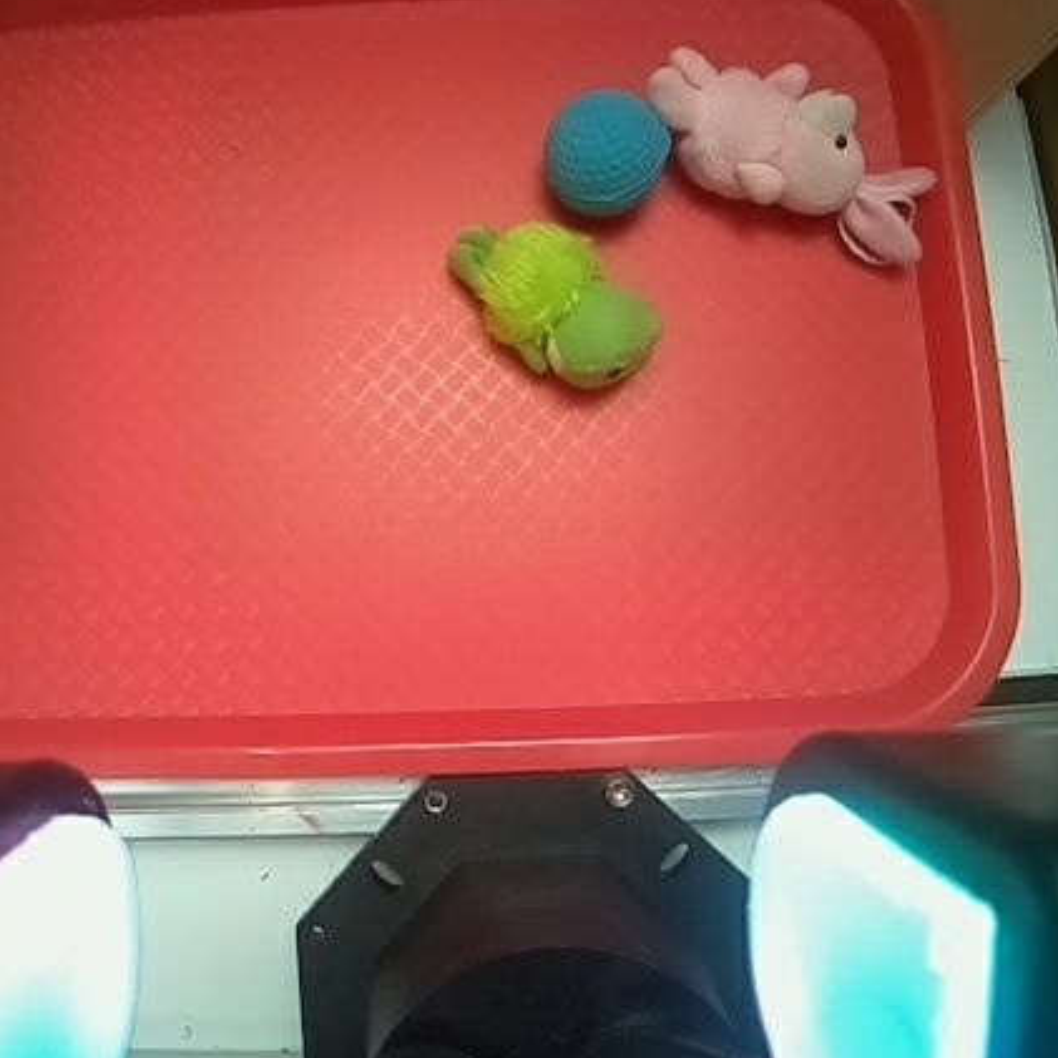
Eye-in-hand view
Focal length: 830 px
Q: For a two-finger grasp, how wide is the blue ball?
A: Around 4.1 cm, I'd say.
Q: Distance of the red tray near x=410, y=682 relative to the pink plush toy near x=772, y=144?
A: Best guess: 22.0 cm.
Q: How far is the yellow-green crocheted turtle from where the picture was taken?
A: Roughly 26.9 cm.
